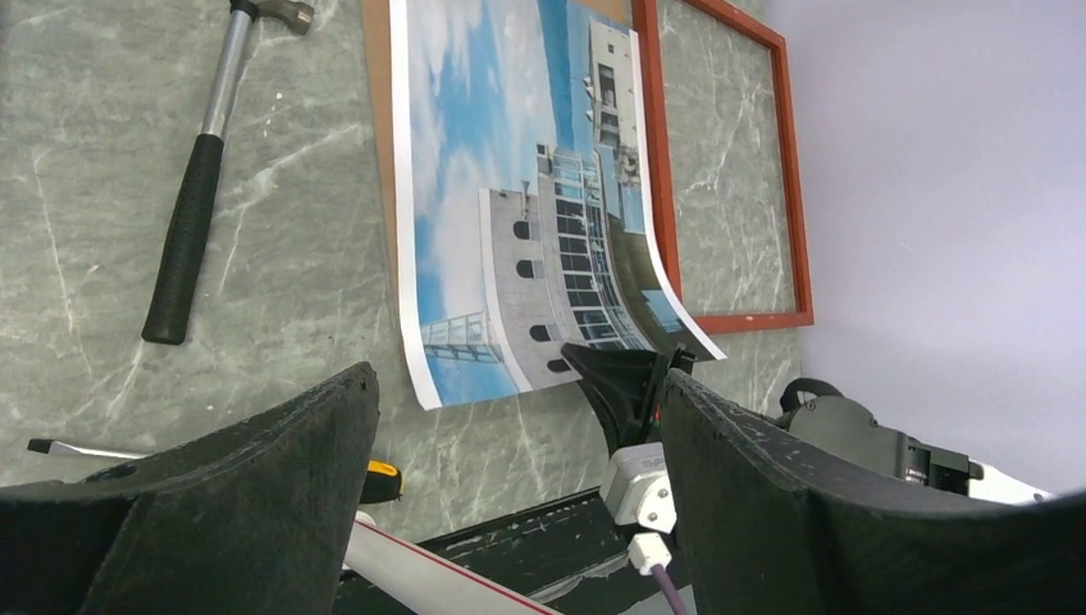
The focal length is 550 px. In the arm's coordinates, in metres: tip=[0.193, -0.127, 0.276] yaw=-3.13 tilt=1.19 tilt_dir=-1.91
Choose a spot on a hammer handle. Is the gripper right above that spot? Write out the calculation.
Hammer handle: pixel (190, 223)
Spot straight below the gripper: (261, 388)
Gap right in the image: about -0.052 m
Gap up in the image: about 0.095 m
Image right, in the arm's axes = (cos(yaw), sin(yaw)) = (cos(-3.13), sin(-3.13)) = (-1.000, -0.012)
Image up, in the arm's axes = (-sin(yaw), cos(yaw)) = (0.012, -1.000)
Move = gap right * image right + gap up * image up = -0.052 * (-1.000, -0.012) + 0.095 * (0.012, -1.000) = (0.053, -0.094) m
Goal = tip + move = (0.193, -0.127) + (0.053, -0.094) = (0.246, -0.221) m
Distance to move = sqrt(0.053^2 + (-0.094)^2) = 0.108 m
Lined up (within 0.02 m)? 0.108 >= 0.02, so no
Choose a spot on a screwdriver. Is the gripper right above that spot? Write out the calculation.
Screwdriver: pixel (382, 487)
Spot straight below the gripper: (261, 388)
Gap right in the image: about 0.072 m
Gap up in the image: about -0.063 m
Image right, in the arm's axes = (cos(yaw), sin(yaw)) = (cos(-3.13), sin(-3.13)) = (-1.000, -0.012)
Image up, in the arm's axes = (-sin(yaw), cos(yaw)) = (0.012, -1.000)
Move = gap right * image right + gap up * image up = 0.072 * (-1.000, -0.012) + (-0.063) * (0.012, -1.000) = (-0.073, 0.062) m
Goal = tip + move = (0.193, -0.127) + (-0.073, 0.062) = (0.120, -0.065) m
Distance to move = sqrt((-0.073)^2 + 0.062^2) = 0.096 m
Lined up (within 0.02 m)? 0.096 >= 0.02, so no
